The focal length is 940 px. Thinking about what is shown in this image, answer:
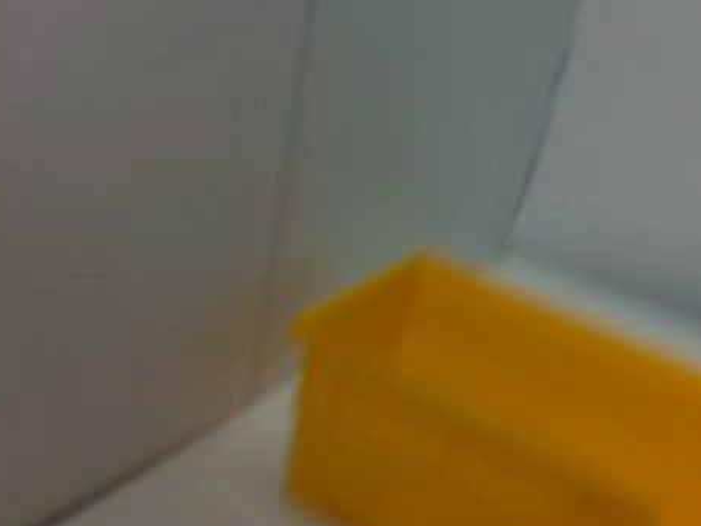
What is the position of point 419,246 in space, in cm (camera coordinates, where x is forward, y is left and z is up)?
(73.4, -5.4, 1.3)

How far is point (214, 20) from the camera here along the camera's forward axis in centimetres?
43.2

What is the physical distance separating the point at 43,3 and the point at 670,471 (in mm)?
396

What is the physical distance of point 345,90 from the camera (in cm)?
55.4

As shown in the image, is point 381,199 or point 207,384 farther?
point 381,199

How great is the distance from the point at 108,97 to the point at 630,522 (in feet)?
0.95

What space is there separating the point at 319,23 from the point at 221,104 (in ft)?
0.28

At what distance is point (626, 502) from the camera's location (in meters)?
0.42

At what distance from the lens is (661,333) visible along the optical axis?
2.789ft

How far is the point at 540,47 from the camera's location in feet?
2.65

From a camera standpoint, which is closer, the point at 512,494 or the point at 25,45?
the point at 25,45

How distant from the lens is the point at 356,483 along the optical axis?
0.49 metres

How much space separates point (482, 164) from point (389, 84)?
0.708 ft

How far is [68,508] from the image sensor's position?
0.48 meters

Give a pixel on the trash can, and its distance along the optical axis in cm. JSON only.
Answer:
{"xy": [513, 461], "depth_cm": 43.0}

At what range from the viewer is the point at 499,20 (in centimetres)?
71.7

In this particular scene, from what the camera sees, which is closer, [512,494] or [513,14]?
[512,494]

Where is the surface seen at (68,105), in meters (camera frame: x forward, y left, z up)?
(0.375, 0.113, 0.063)
